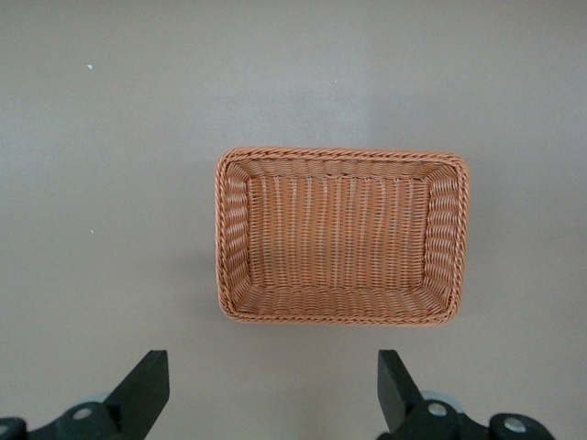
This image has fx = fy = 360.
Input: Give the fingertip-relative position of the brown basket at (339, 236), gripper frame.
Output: 7.6 cm right, then 1.1 cm up, then 38.1 cm forward
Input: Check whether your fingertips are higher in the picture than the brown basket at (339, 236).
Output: no
